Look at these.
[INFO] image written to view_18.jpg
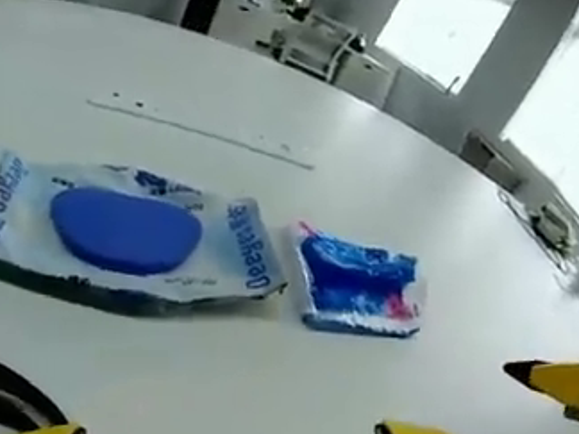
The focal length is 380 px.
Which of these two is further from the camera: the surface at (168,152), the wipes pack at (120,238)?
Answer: The surface at (168,152)
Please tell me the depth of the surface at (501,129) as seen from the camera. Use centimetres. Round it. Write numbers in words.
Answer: Two hundred forty-two centimetres
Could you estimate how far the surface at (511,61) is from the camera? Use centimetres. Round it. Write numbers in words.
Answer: Two hundred thirty-nine centimetres
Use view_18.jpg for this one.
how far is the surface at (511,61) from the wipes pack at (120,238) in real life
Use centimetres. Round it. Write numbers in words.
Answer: Three hundred twelve centimetres
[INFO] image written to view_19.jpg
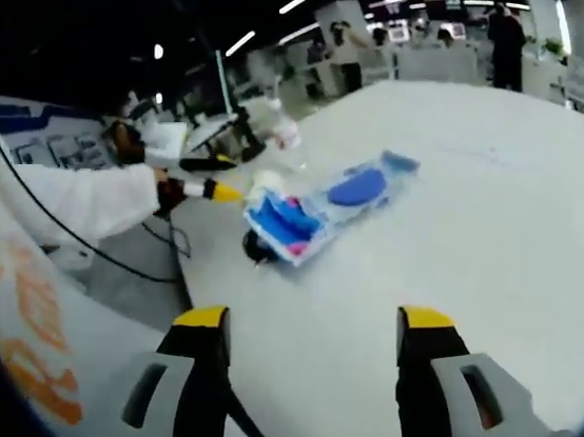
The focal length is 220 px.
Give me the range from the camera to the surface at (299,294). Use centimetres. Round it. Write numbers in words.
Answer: Twenty-eight centimetres
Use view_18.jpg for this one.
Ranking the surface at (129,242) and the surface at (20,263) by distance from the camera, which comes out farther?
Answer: The surface at (129,242)
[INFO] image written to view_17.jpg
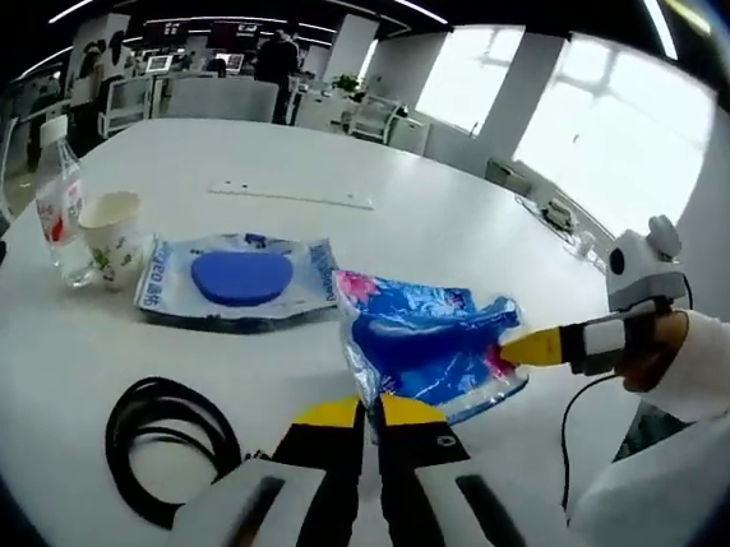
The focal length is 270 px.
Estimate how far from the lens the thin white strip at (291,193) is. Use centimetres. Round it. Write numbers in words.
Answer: Forty-four centimetres
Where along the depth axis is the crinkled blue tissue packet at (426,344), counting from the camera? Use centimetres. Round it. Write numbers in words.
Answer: Fifteen centimetres
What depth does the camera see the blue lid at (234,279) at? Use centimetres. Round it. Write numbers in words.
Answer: Twenty-four centimetres
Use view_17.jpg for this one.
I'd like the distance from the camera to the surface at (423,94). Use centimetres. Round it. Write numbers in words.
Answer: Three hundred fifty-four centimetres
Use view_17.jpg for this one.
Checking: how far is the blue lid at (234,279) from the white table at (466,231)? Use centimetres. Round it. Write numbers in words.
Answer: Forty-eight centimetres
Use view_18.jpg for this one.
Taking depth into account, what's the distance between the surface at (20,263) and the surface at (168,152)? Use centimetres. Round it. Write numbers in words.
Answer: Twenty-one centimetres
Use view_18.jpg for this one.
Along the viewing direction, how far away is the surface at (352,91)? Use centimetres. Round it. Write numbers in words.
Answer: Three hundred twenty-two centimetres
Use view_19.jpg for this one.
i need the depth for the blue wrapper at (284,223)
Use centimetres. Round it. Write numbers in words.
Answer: Thirty-four centimetres
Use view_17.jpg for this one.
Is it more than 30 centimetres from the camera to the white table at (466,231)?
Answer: Yes
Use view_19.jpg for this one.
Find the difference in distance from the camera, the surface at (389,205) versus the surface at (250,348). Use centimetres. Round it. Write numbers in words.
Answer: Eight centimetres
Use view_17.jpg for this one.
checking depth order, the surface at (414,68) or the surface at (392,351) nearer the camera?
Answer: The surface at (392,351)
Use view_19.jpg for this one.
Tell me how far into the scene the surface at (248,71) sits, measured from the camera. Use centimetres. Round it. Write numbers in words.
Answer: Three hundred eighty-eight centimetres
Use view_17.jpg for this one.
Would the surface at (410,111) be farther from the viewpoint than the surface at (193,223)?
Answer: Yes
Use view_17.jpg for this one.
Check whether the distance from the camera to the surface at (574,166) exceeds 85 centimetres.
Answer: Yes
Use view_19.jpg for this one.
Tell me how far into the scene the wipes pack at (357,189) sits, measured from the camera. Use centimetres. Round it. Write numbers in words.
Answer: Thirty-seven centimetres
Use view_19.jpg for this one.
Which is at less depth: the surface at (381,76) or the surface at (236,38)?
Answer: The surface at (381,76)
